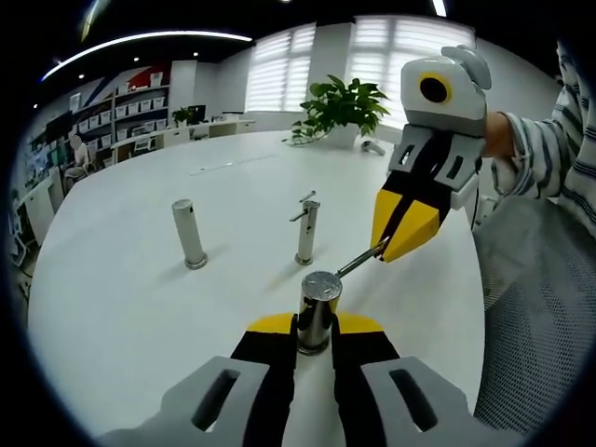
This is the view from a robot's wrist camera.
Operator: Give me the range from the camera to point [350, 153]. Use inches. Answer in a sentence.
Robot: The distance from the camera to point [350, 153] is 30.6 in.
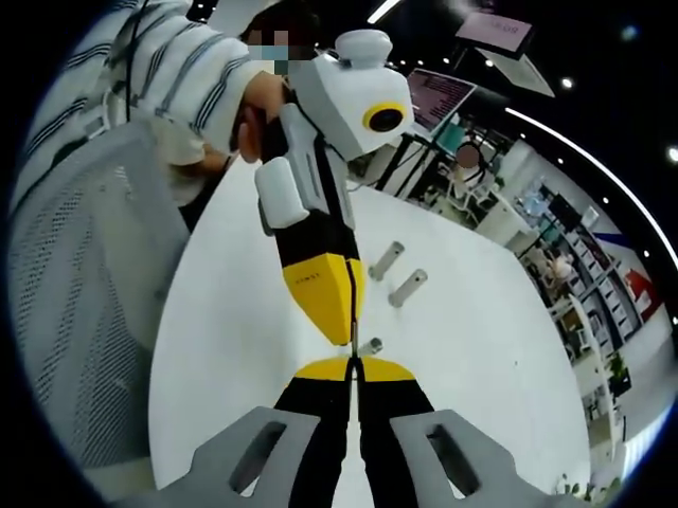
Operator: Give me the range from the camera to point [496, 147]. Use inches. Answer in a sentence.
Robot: The distance from the camera to point [496, 147] is 162.1 in.
